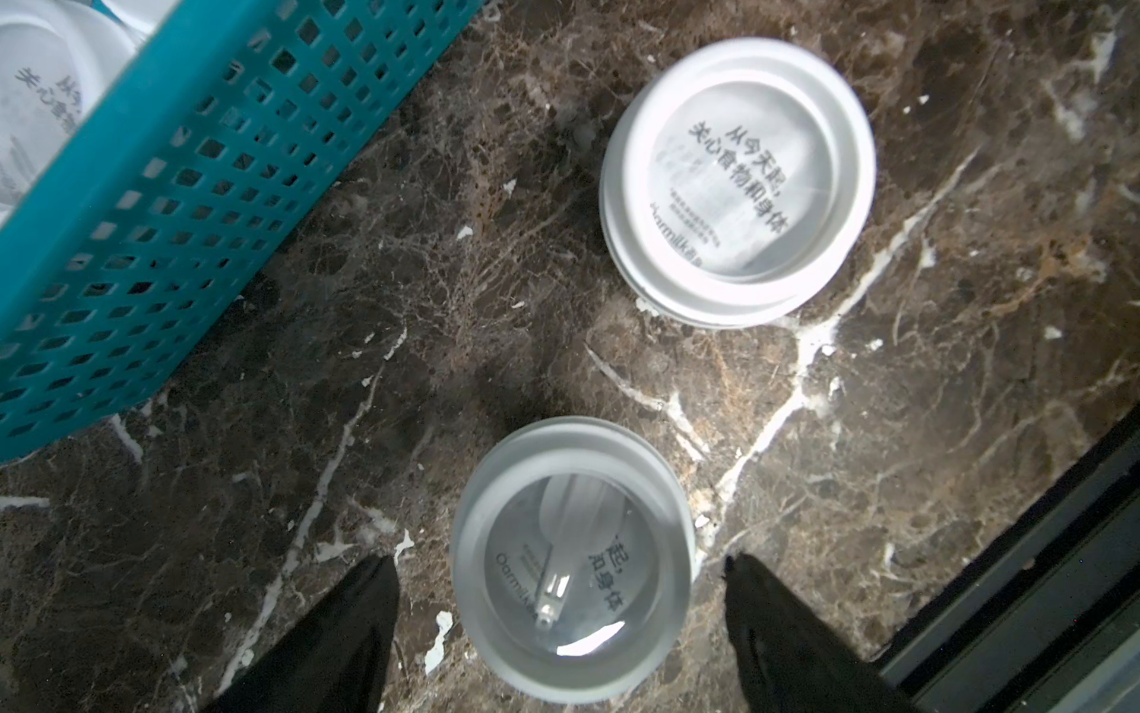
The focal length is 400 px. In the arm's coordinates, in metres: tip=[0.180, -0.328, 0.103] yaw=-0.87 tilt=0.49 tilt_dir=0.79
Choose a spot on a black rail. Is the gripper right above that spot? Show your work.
Black rail: pixel (1019, 587)
Spot straight below the gripper: (563, 533)
Error right in the image ≈ 0.195 m
Error up in the image ≈ -0.047 m
Image right, in the arm's axes = (cos(yaw), sin(yaw)) = (cos(-0.87), sin(-0.87)) = (0.645, -0.764)
Image up, in the arm's axes = (-sin(yaw), cos(yaw)) = (0.764, 0.645)
Move = error right × image right + error up × image up = 0.195 × (0.645, -0.764) + (-0.047) × (0.764, 0.645) = (0.090, -0.179) m
Target = tip + move = (0.180, -0.328) + (0.090, -0.179) = (0.270, -0.507) m
Length of the move = √(0.090² + (-0.179)²) = 0.200 m
Lined up (within 0.02 m)? 0.200 ≥ 0.02, so no
